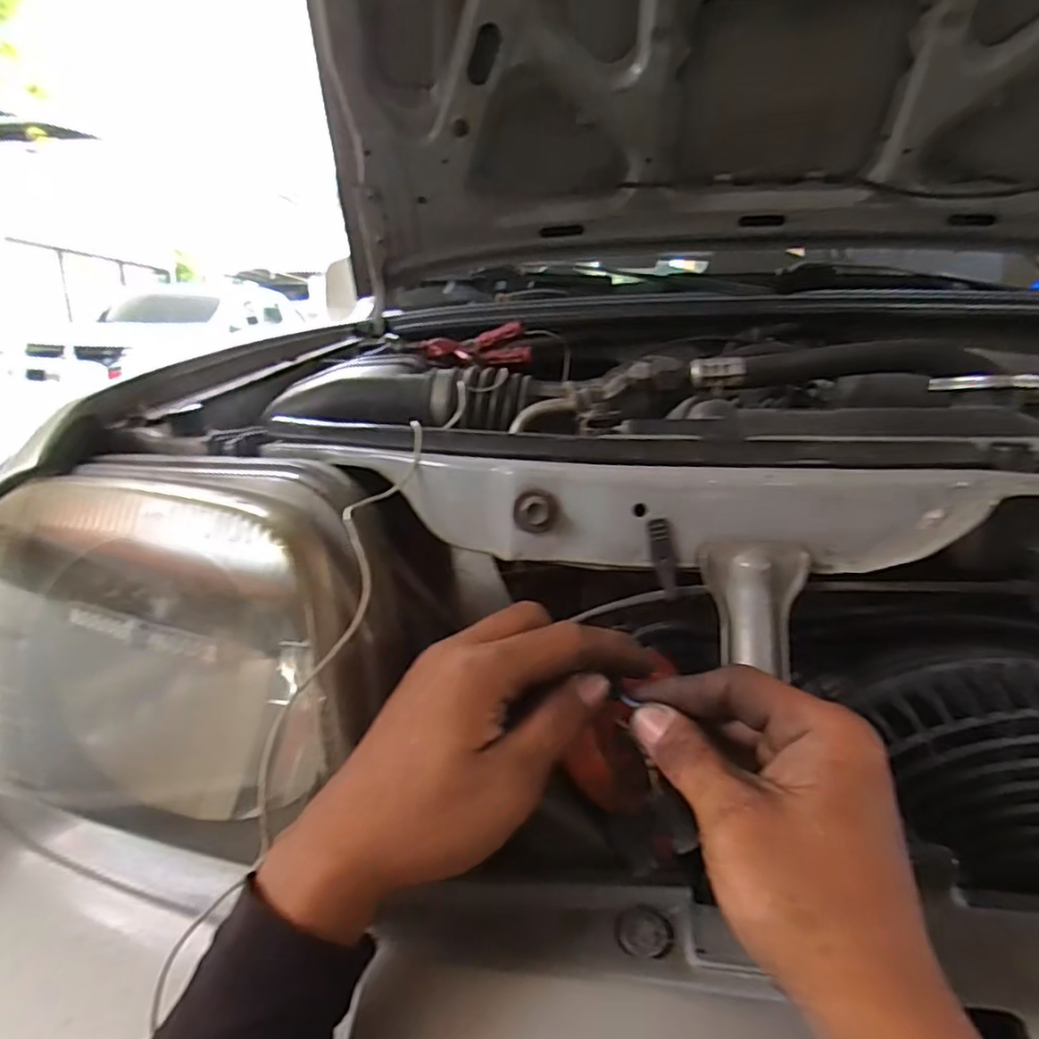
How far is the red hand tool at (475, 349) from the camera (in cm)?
88.4
